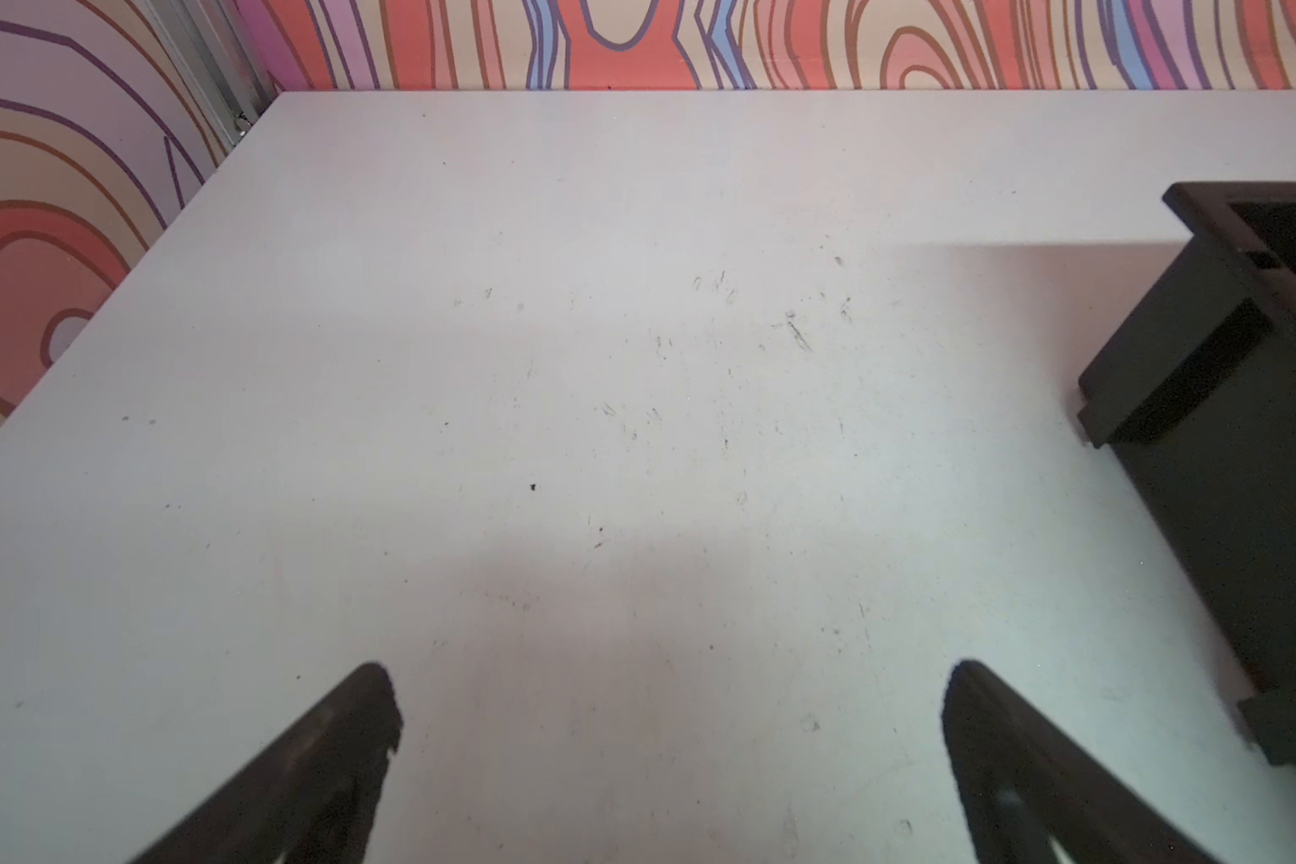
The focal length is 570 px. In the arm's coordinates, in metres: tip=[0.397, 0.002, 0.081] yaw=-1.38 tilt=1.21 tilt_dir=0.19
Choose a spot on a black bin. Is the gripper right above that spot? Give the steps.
Black bin: at (1281, 386)
Going straight down, the gripper lands at: (660, 786)
Error right in the picture ~ 0.160 m
Error up in the picture ~ 0.069 m
Picture right, in the arm's axes = (cos(yaw), sin(yaw)) = (cos(-1.38), sin(-1.38)) = (0.190, -0.982)
Picture up, in the arm's axes = (-sin(yaw), cos(yaw)) = (0.982, 0.190)
Move = error right * picture right + error up * picture up = 0.160 * (0.190, -0.982) + 0.069 * (0.982, 0.190) = (0.098, -0.144) m
Goal = tip + move = (0.397, 0.002) + (0.098, -0.144) = (0.495, -0.142) m
Length of the move = sqrt(0.098**2 + (-0.144)**2) = 0.174 m
Lined up (within 0.02 m)? 0.174 >= 0.02, so no
